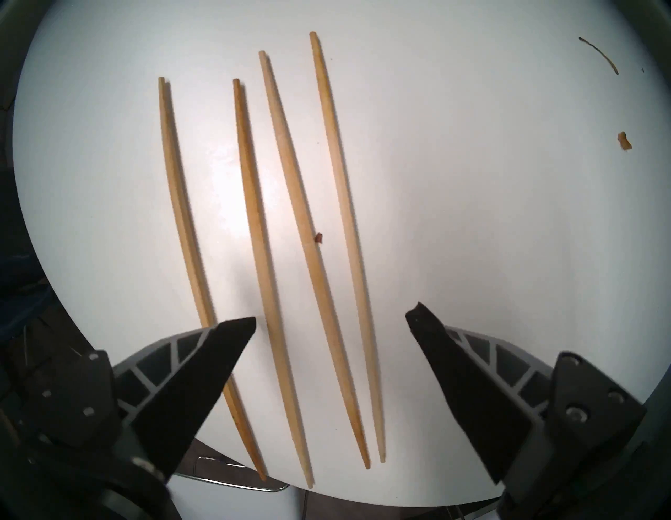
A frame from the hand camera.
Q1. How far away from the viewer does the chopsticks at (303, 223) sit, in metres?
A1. 0.121 metres.

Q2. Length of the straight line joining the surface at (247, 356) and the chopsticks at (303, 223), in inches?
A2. 3.1 inches.

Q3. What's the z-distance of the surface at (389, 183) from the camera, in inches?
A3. 4.7 inches.

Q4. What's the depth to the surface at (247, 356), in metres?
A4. 0.133 metres.

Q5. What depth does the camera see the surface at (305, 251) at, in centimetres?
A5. 12.3 centimetres.

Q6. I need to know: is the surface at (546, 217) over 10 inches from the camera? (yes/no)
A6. No.

